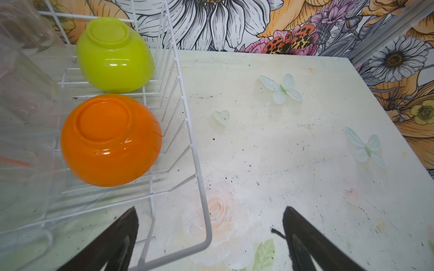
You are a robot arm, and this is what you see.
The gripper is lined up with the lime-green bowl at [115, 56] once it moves 0.133 meters to the left and 0.079 meters up.
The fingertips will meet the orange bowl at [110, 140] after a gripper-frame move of 0.105 meters to the left, 0.006 meters up and 0.079 meters forward.
